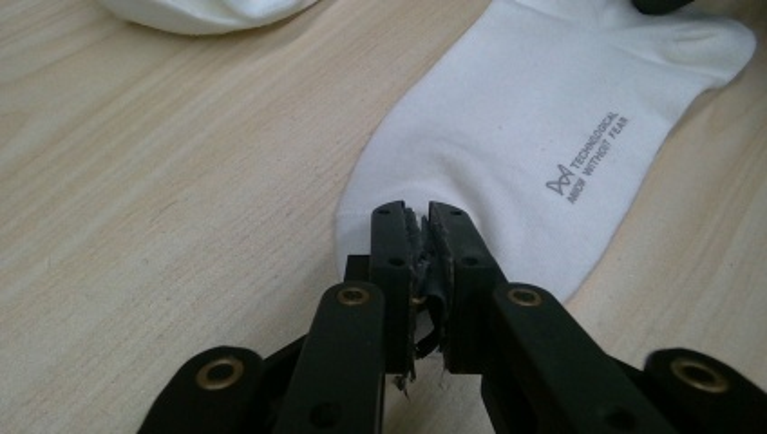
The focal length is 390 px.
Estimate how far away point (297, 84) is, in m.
0.138
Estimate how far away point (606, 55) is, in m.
0.154
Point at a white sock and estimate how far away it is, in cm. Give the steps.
Location: (520, 138)
Edge pixels: (435, 67), (626, 210)
Size in pixels = sqrt((626 - 435)^2 + (210 - 67)^2) = 239 px
Actual size: about 8.2 cm
Distance from the camera = focal length * actual size / size in pixels = 390 * 8.2 / 239 = 13.4 cm
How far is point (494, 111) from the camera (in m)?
0.136
